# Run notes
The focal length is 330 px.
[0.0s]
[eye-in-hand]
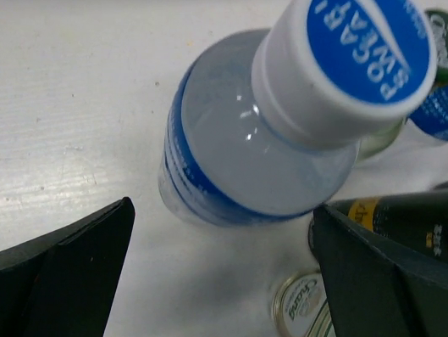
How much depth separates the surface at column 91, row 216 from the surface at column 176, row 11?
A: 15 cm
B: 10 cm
A
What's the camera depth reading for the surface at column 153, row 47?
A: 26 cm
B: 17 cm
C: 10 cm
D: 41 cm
A
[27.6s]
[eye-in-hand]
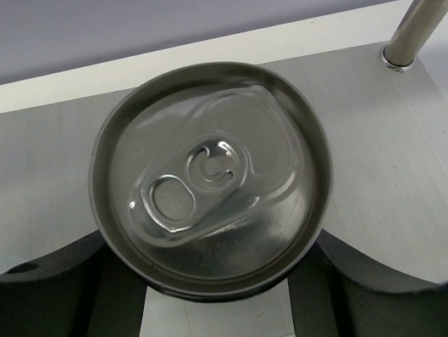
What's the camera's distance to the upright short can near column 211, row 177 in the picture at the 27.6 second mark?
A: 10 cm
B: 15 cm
A
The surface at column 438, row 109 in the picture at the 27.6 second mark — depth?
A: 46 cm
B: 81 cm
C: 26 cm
C
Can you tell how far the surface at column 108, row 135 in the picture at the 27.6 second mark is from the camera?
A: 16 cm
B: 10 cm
B
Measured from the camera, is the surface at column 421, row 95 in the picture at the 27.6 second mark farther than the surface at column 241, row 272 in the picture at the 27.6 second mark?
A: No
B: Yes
B
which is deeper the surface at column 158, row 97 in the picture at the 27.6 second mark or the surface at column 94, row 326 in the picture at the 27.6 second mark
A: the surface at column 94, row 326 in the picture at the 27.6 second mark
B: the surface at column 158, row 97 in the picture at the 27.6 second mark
B
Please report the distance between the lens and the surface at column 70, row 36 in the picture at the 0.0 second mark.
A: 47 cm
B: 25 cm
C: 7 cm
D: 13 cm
B
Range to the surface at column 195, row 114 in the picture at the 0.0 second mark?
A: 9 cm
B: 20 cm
A
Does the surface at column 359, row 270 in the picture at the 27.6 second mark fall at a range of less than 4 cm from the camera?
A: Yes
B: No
B
